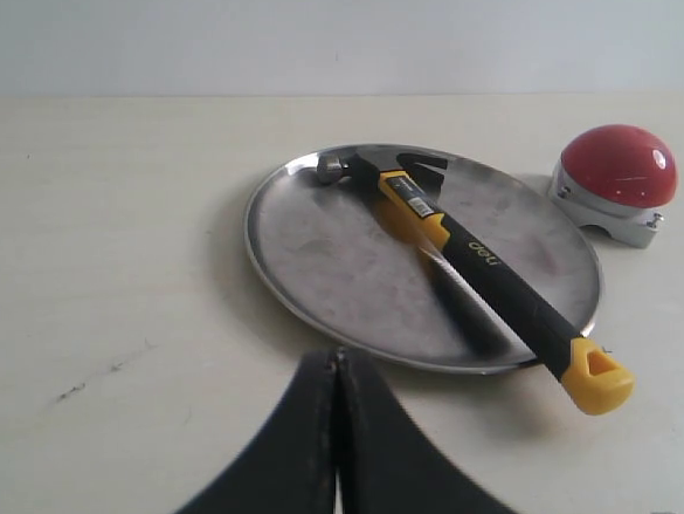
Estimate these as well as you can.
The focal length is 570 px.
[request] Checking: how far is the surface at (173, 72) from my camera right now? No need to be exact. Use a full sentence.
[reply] Along the camera's viewing axis, the surface at (173, 72) is 57 cm out.
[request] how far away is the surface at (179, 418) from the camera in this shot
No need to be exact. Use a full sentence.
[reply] Judging by eye, the surface at (179, 418) is 30 cm from the camera.
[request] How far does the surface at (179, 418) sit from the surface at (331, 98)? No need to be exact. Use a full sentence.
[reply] The distance of the surface at (331, 98) from the surface at (179, 418) is about 42 cm.
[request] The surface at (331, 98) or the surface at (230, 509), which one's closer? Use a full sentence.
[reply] From the camera's viewpoint, the closer of the surface at (230, 509) and the surface at (331, 98) is the surface at (230, 509).
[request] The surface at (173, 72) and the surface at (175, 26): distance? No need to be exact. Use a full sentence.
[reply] From the surface at (173, 72) to the surface at (175, 26) it is 5 cm.
